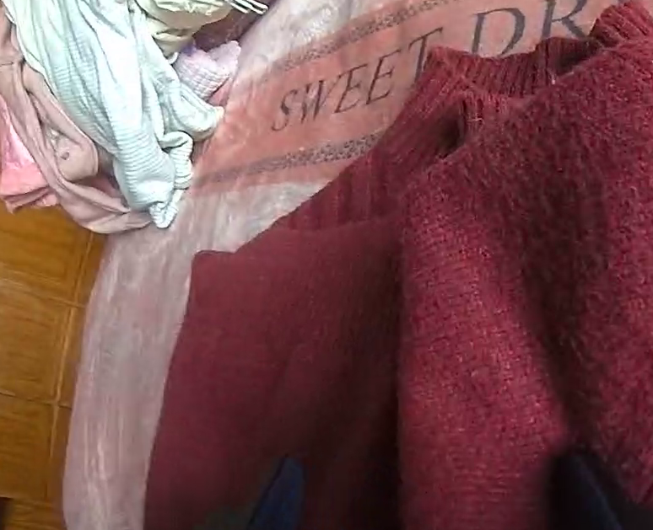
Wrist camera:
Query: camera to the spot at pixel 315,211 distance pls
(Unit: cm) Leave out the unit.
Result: 29.9
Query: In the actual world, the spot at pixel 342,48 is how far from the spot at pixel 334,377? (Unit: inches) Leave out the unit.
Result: 10.6
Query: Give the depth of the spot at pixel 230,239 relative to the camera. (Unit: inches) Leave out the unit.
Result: 16.3
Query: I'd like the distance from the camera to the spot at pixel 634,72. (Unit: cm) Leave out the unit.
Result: 9.8
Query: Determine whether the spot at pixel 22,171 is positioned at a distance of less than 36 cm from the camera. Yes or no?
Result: No
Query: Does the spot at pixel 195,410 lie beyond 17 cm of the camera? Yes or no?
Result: Yes
